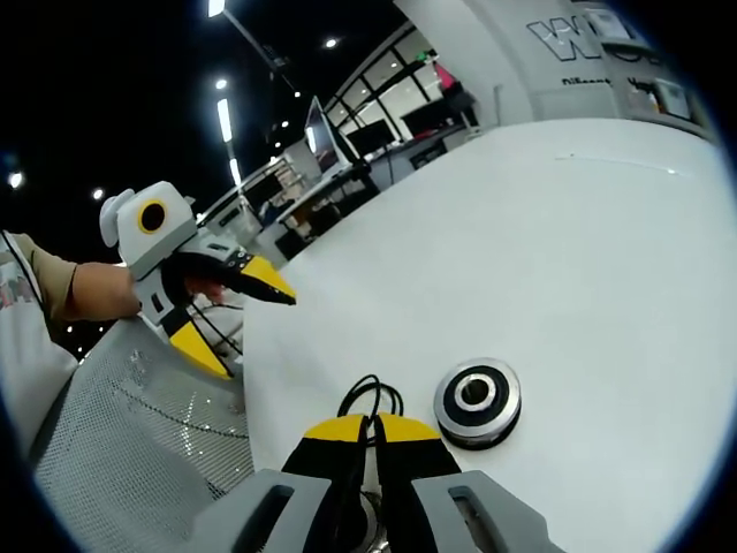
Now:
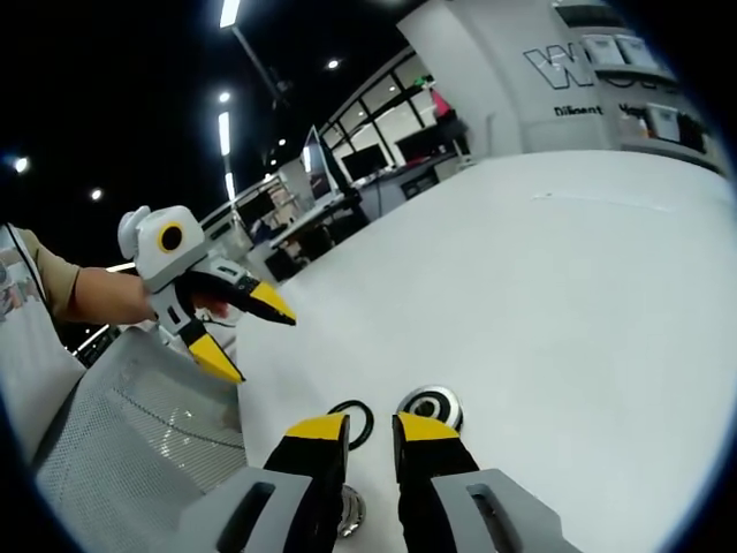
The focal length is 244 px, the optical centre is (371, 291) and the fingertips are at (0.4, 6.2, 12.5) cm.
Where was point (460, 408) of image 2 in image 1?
[518, 385]
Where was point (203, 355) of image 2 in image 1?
[183, 347]
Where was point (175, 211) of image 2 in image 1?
[157, 188]
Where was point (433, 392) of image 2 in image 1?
[484, 367]
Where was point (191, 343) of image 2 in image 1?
[173, 334]
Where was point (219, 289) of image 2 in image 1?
[211, 269]
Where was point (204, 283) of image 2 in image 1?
[196, 265]
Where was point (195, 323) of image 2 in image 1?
[177, 310]
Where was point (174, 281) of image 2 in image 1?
[160, 265]
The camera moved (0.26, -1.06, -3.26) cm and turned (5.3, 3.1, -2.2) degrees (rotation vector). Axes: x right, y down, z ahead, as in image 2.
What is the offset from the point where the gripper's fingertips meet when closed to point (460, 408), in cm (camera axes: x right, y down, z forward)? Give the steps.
In image 1: (518, 385)
Lens distortion: too large to triangulate
Depth by eye ≈ 13.2 cm
Right of the camera ≈ 5.5 cm
Down from the camera ≈ 7.2 cm
Offset = (right, down, depth) − fingertips = (5.5, 7.2, 13.2) − (0.4, 6.2, 12.5) = (5.1, 1.0, 0.7) cm
Between the fingers? no
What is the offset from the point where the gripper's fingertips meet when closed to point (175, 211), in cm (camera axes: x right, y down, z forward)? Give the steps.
In image 1: (157, 188)
Lens distortion: too large to triangulate
Depth by eye ≈ 15.7 cm
Right of the camera ≈ -17.6 cm
Down from the camera ≈ -7.2 cm
Offset = (right, down, depth) − fingertips = (-17.6, -7.2, 15.7) − (0.4, 6.2, 12.5) = (-18.0, -13.4, 3.2) cm
Between the fingers? no
